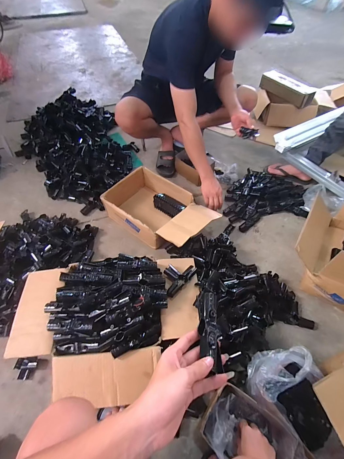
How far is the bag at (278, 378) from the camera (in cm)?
65.0
